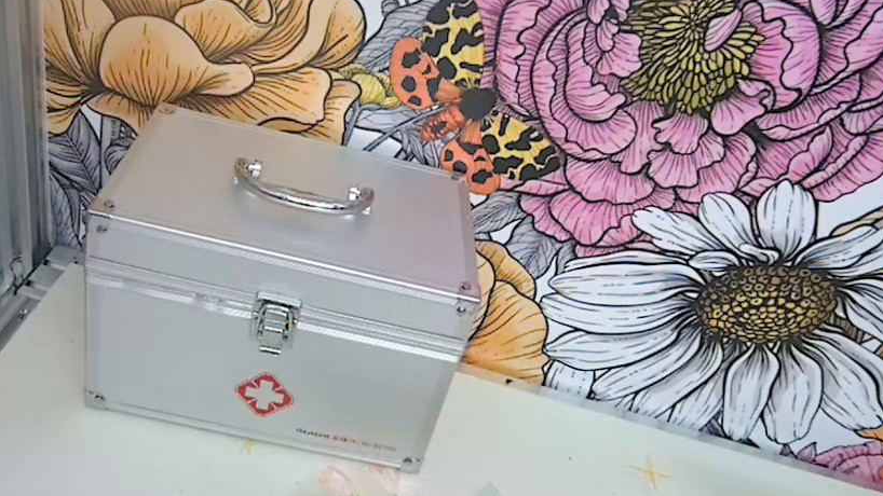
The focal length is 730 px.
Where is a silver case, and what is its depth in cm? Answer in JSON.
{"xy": [205, 253], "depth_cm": 45.4}
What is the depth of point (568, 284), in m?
0.626
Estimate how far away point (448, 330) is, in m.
0.473
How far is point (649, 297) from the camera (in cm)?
62.0
